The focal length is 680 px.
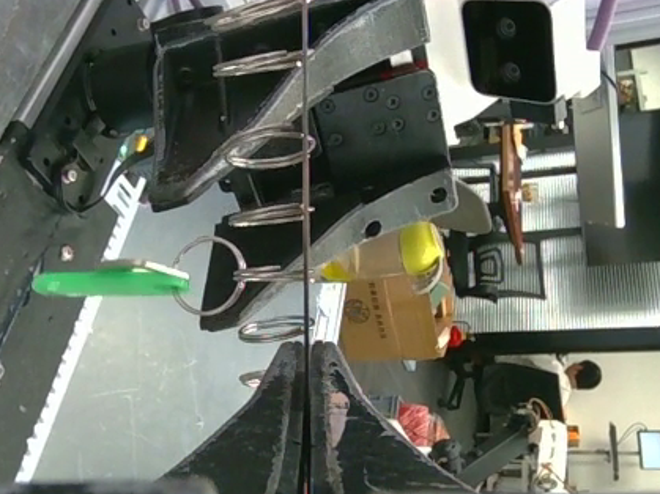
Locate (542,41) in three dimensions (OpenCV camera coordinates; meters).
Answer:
(0.080, -0.078, 0.261)

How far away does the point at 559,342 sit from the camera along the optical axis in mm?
4237

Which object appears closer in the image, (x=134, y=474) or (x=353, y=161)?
(x=353, y=161)

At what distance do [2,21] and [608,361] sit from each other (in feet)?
14.280

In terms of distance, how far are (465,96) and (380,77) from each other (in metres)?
0.049

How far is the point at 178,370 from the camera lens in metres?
0.596

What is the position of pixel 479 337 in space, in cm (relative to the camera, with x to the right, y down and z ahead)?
(94.7, 57.8, 434.1)

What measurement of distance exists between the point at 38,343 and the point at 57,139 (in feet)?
0.464

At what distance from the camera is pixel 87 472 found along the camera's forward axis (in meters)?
0.478

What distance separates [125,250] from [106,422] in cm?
13.5

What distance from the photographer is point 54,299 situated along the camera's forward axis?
18.15 inches

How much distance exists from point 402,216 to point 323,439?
0.198 m

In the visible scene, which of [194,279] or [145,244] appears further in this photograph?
[194,279]

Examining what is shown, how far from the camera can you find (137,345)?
21.47 inches

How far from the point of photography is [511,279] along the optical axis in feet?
13.802

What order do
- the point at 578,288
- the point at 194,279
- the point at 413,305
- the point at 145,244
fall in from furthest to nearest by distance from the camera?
1. the point at 578,288
2. the point at 413,305
3. the point at 194,279
4. the point at 145,244

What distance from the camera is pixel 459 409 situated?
4.484 m

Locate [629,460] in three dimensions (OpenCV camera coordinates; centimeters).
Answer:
(180.8, 129.4, 411.5)

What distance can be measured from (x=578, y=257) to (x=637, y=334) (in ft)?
1.877

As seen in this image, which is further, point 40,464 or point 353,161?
point 40,464

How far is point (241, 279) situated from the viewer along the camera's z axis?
0.234m

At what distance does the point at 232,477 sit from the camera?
7.4cm

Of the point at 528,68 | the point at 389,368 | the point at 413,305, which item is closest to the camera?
the point at 528,68
